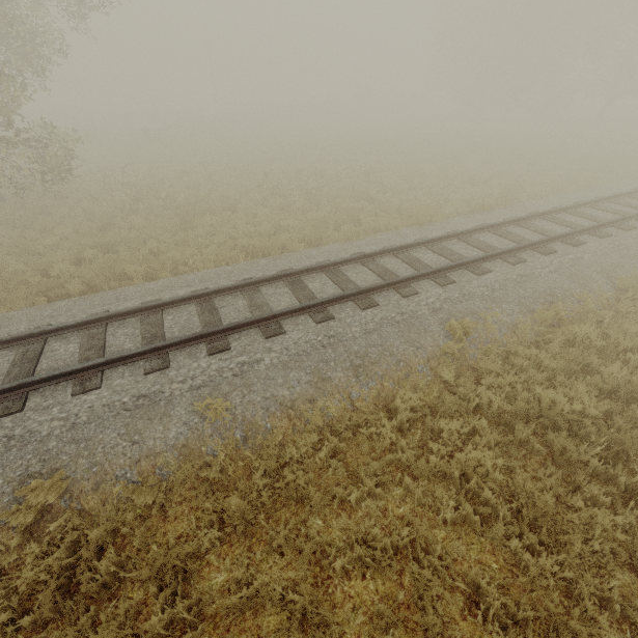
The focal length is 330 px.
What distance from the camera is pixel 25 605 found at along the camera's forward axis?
3.82m

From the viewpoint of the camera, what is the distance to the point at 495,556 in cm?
400

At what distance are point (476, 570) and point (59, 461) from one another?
5.51 meters

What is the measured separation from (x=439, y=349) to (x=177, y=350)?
16.4 feet

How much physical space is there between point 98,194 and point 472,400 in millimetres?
18352

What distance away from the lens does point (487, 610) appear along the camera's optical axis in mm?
3565

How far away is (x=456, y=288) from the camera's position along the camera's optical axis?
7.75 metres

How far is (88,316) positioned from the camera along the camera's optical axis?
6.87 meters

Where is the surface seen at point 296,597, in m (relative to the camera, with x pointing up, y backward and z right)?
(-2.83, -3.36, -0.23)

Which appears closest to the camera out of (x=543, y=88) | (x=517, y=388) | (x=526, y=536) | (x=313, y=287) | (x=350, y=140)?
(x=526, y=536)

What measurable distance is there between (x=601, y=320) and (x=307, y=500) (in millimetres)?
6957

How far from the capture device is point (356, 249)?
989 centimetres

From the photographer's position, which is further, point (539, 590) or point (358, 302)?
point (358, 302)

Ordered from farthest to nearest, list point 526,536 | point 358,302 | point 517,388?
point 358,302 → point 517,388 → point 526,536

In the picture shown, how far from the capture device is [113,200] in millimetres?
15479

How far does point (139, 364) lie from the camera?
599 centimetres

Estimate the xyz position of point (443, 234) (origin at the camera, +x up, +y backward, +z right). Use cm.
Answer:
(247, -973, 367)

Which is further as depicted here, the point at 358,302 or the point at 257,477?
the point at 358,302

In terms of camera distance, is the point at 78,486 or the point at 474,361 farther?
the point at 474,361

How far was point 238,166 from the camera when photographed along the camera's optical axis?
70.7 ft

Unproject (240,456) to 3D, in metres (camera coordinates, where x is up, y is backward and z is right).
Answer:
(-2.08, -5.02, -1.18)
